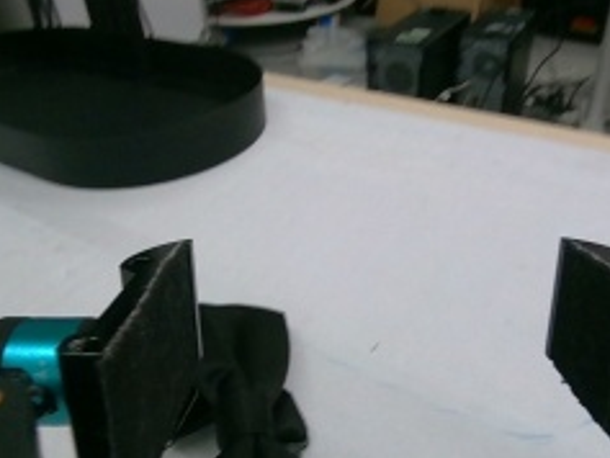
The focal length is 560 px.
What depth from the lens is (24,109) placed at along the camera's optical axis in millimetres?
412

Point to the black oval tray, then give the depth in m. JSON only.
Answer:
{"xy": [91, 104], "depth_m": 0.409}

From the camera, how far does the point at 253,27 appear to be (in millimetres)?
2932

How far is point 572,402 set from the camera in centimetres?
16.8

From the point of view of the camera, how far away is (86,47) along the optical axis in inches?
18.82

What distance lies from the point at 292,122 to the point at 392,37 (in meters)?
1.297

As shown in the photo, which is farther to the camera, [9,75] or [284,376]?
[9,75]

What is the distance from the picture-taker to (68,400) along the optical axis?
68 mm

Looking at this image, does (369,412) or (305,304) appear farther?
(305,304)

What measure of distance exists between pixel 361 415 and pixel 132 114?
29.0 centimetres

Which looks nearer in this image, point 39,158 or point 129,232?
point 129,232

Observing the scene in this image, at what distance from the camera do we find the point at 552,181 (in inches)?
11.02

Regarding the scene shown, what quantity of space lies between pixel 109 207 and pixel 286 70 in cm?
230.4

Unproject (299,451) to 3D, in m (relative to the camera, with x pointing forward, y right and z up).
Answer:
(0.160, -0.001, -0.065)

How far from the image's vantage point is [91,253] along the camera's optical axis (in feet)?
0.833

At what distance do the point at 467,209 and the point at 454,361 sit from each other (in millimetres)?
97

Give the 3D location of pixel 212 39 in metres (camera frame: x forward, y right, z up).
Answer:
(2.861, -0.463, 0.944)

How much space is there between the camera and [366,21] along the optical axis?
3120 mm
